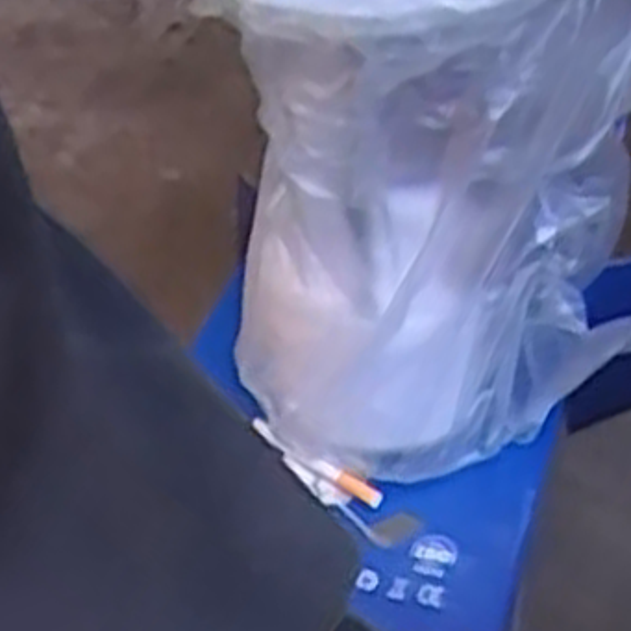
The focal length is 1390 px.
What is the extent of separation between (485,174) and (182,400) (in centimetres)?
37.8

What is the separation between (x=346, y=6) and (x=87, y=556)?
351 millimetres

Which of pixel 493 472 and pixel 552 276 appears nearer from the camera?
pixel 552 276

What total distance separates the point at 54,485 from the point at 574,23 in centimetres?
40.1

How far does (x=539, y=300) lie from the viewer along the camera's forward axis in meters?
0.668

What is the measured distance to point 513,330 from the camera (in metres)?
0.675

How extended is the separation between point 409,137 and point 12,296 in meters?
0.397

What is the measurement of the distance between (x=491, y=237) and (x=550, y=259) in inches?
1.46

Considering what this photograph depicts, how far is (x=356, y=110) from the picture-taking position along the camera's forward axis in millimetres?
543

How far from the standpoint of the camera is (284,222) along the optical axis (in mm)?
637

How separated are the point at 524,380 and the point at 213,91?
739 millimetres

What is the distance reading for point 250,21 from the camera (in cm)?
54.1

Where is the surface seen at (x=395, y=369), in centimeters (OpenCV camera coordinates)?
(4.0, 2.6, 69.0)

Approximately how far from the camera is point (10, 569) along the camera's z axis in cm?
21.2

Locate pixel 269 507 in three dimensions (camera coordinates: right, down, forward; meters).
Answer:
(-0.008, 0.034, 0.251)

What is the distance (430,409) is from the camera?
695 mm

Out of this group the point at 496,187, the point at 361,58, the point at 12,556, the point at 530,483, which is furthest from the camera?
the point at 530,483

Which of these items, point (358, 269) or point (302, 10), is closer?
point (302, 10)

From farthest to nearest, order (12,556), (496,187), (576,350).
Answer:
(576,350) → (496,187) → (12,556)

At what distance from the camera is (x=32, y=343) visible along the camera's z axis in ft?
0.724

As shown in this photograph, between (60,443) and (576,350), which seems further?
(576,350)

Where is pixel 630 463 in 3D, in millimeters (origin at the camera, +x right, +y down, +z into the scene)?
(227, 107, 997)

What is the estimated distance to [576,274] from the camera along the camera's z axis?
68.3 centimetres
